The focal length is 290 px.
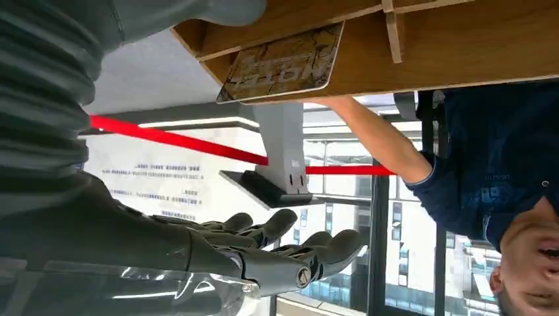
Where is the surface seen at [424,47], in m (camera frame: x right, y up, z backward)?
(0.066, 0.052, -0.130)

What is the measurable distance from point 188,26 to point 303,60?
7.2 centimetres

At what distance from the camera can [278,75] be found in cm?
12.1

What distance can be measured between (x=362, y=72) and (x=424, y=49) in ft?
0.095

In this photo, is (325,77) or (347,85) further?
(347,85)

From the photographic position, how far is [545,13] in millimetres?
112

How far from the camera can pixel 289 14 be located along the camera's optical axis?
13.2 centimetres

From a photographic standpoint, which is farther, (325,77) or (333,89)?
(333,89)

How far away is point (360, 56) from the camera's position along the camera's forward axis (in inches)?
5.68

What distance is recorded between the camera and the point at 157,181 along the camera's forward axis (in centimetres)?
345.4

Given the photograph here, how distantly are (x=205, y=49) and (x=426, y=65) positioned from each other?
4.45 inches

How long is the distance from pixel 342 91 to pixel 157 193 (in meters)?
3.643

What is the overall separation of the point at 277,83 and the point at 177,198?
11.224 ft

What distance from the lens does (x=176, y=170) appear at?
335.9cm

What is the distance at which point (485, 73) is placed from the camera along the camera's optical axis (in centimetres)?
11.8

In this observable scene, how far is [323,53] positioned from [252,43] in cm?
4.2

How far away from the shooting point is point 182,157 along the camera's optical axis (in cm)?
333.4

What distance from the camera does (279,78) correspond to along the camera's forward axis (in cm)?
11.9

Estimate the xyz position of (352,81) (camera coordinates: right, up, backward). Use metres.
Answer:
(0.037, 0.040, -0.145)

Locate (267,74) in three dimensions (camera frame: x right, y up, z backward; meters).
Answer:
(-0.005, 0.037, -0.124)
